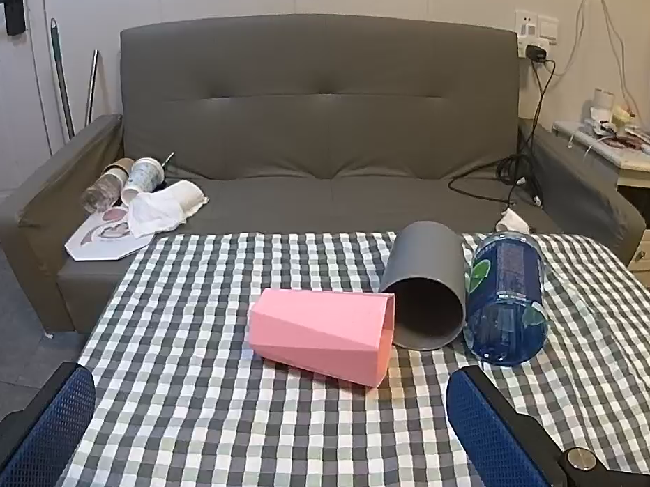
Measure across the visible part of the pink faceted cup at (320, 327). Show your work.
True size ≈ 5.7 cm
Opposite edges: (317, 374), (323, 291)
Size in the image = √((323 - 317)² + (374 - 291)²) = 83 px
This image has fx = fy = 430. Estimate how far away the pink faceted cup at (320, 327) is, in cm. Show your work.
Distance from the camera = focal length × true size / size in the image = 430 × 5.7 / 83 = 29.5 cm
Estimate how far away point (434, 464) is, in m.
0.23
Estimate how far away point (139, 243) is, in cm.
87.5
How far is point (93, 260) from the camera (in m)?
0.84
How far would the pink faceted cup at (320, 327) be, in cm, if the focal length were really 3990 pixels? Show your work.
Distance from the camera = focal length × true size / size in the image = 3990 × 5.7 / 83 = 274.0 cm
